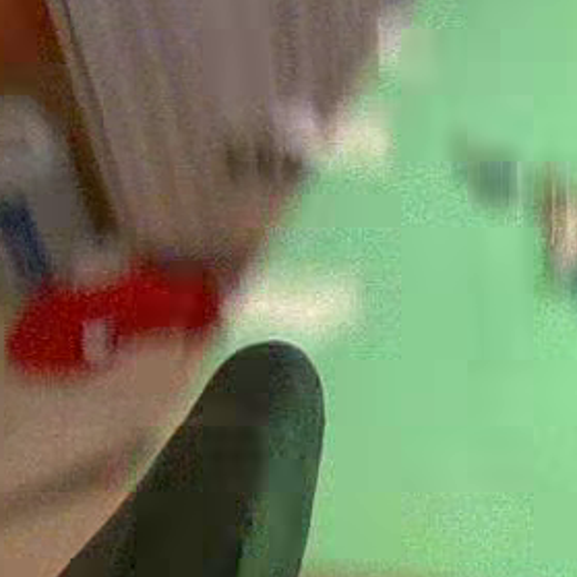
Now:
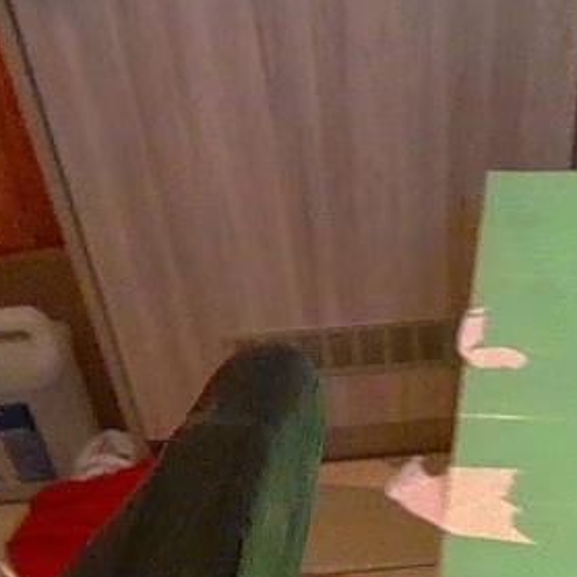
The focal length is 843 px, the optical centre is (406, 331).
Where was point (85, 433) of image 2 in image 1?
[81, 236]
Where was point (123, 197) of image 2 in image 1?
out of view
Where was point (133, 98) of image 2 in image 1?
out of view
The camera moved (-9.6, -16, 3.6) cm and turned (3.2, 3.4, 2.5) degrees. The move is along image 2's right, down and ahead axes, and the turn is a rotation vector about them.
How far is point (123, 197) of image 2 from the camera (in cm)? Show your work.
Same point in image 1: out of view, so can't triangulate
Depth by eye ≈ 82.8 cm
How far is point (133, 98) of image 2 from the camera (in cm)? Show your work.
Same point in image 1: out of view, so can't triangulate
Depth by eye ≈ 77.2 cm
